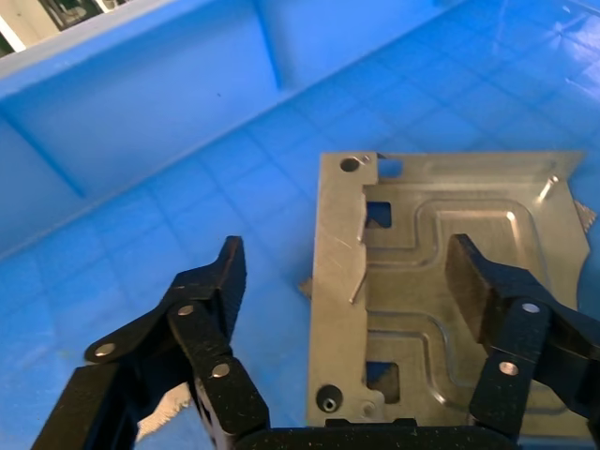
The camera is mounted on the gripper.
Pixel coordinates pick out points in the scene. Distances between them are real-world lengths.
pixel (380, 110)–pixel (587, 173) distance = 12.7 centimeters.
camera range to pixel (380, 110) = 27.0 centimeters.
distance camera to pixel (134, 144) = 24.5 centimeters.
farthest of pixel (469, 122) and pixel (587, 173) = Pixel (469, 122).
